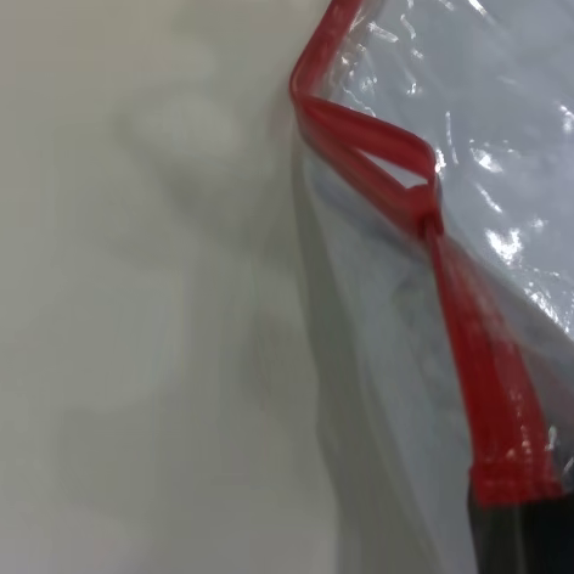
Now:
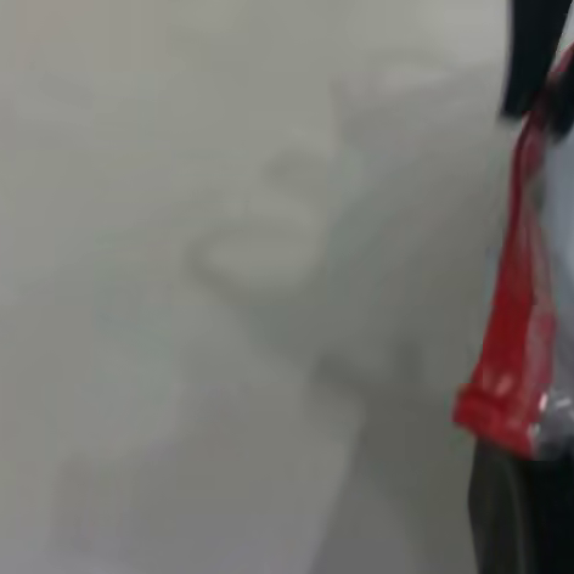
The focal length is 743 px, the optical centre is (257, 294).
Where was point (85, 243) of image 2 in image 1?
[22, 131]
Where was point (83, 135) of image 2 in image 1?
[5, 20]
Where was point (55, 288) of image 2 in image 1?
out of view
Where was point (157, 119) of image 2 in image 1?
out of view
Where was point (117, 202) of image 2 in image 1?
[49, 84]
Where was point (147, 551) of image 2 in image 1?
[123, 418]
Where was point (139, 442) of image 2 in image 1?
[102, 318]
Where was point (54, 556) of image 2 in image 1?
[31, 434]
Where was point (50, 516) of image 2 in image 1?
[22, 398]
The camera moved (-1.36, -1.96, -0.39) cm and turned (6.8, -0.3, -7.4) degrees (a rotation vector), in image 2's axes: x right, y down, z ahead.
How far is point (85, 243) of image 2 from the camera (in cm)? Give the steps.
Same point in image 1: (22, 131)
Lens distortion: small
Corrected for the turn = (22, 131) rotated by (-6.8, 0.3, 7.4) degrees = (48, 194)
Shift in y = 194 − 243 = -49 px
Pixels from centre = 194 − 294 = -100 px
Depth = (focal length × move down − pixels from centre × move ahead) ÷ shift = (743 × (-1.96) − (-100) × (-0.39)) ÷ (-49) = (-1456.28 − 39) ÷ (-49) = -1495.28 ÷ (-49) = 30.5 cm
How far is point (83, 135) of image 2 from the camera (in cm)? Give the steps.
Same point in image 1: (5, 20)
Lens distortion: small
Corrected for the turn = (5, 20) rotated by (-6.8, 0.3, 7.4) degrees = (49, 88)
Shift in y = 88 − 135 = -47 px
Pixels from centre = 88 − 294 = -206 px
Depth = (focal length × move down − pixels from centre × move ahead) ÷ shift = (743 × (-1.96) − (-206) × (-0.39)) ÷ (-47) = (-1456.28 − 80.34) ÷ (-47) = -1536.62 ÷ (-47) = 32.7 cm
